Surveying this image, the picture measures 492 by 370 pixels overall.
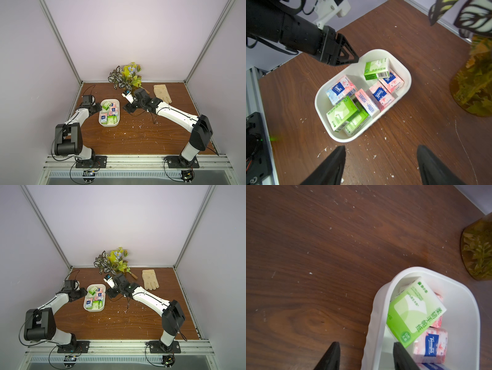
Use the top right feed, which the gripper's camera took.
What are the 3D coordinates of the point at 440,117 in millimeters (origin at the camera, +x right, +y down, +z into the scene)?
(201, 65, 275)

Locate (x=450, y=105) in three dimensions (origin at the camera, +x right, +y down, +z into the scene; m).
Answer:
(0.236, 0.034, 0.283)

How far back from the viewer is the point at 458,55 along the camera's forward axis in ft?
1.126

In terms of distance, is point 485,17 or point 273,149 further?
point 273,149

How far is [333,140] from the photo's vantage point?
1.002 ft

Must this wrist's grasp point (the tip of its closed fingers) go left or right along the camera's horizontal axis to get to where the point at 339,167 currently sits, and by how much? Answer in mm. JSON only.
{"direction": "left", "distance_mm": 35}

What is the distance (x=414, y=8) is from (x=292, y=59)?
1.986ft

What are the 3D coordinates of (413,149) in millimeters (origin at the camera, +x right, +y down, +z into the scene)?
(114, 136, 258)

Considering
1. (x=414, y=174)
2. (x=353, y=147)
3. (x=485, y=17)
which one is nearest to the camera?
(x=485, y=17)

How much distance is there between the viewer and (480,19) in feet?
0.381

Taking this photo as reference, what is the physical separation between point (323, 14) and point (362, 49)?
0.704 ft

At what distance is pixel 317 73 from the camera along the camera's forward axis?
1.371 feet

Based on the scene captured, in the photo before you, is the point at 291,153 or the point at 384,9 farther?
the point at 384,9

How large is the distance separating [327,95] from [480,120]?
420 millimetres

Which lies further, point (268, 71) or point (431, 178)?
point (268, 71)

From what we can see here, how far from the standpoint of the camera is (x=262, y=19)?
0.557ft

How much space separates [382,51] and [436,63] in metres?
0.194

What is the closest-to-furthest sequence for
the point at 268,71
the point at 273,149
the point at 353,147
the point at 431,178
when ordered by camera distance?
the point at 431,178, the point at 353,147, the point at 273,149, the point at 268,71

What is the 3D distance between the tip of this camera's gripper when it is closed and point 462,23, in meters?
0.181

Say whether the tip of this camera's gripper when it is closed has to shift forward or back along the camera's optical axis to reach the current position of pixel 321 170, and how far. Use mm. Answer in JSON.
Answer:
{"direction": "back", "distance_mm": 24}

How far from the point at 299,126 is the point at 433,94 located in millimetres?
427

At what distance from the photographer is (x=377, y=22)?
0.491 metres

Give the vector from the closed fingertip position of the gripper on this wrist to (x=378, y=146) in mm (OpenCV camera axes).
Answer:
(15, 84, 183)

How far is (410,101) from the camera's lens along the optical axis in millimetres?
308

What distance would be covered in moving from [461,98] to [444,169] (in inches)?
10.93

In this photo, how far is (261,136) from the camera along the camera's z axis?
13.53 inches

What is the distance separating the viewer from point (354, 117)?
27.7 centimetres
